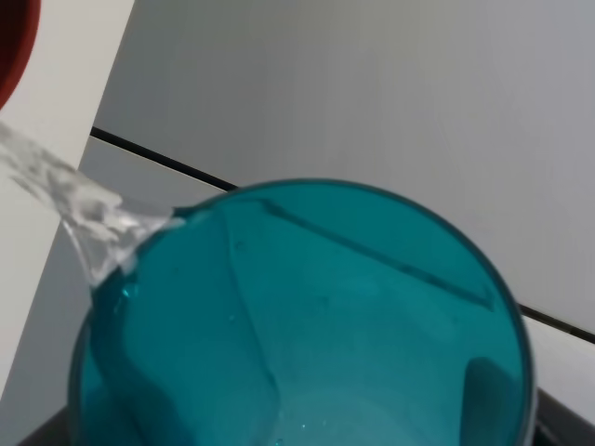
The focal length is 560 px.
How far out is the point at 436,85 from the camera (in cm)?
32.9

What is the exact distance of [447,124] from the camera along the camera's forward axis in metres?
0.33

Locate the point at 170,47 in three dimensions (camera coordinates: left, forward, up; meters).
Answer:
(0.082, 0.365, 0.113)

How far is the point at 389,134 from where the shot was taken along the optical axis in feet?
1.11

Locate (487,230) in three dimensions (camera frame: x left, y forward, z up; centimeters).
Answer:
(-10.5, 31.8, -0.4)

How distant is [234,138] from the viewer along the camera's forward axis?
0.36 m

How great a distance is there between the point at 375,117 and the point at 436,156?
44 millimetres

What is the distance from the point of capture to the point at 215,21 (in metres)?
0.36

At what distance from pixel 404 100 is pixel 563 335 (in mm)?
156

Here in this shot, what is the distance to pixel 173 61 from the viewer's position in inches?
14.36

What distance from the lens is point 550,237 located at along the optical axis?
1.002ft

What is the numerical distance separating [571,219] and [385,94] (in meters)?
0.12

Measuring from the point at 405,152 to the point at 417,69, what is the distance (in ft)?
0.16

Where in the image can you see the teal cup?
(307, 325)

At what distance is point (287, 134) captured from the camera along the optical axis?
35.8 centimetres
